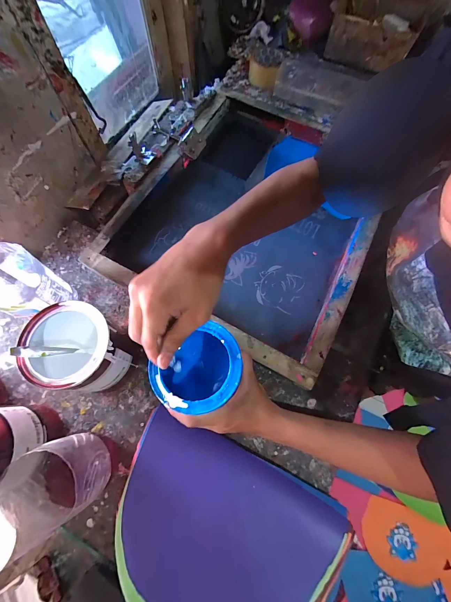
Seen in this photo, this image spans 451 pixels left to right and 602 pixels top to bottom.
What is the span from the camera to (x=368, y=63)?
2.220 ft

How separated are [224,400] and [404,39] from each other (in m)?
0.930

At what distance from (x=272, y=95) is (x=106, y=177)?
47.6 centimetres

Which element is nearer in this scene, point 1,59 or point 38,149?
point 1,59

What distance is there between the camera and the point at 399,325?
43.5 cm

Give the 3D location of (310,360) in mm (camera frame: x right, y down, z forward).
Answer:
(132, 93, 405)

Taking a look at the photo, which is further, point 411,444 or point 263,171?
point 263,171

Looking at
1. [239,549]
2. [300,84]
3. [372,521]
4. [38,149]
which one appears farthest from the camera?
[372,521]

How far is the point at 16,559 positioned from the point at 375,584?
3.473 ft

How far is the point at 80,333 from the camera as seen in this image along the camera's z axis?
0.426 m

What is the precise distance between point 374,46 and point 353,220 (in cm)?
50.3

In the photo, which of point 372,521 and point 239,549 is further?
point 372,521

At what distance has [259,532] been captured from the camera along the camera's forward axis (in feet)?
1.269

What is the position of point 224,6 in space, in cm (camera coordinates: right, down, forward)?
(-0.3, -85.2, 75.2)

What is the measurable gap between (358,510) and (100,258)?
1.143 meters

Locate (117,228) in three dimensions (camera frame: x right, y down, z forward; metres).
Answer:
(-0.202, -0.137, 0.489)

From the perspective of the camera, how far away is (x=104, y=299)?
487mm

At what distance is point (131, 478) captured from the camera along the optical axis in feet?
1.211

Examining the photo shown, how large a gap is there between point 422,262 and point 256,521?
1.394ft

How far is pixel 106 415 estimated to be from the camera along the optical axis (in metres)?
0.416

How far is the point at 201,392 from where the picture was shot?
0.371 meters

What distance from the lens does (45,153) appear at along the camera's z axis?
20.00 inches

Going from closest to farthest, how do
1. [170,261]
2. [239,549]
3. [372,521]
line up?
[170,261] → [239,549] → [372,521]
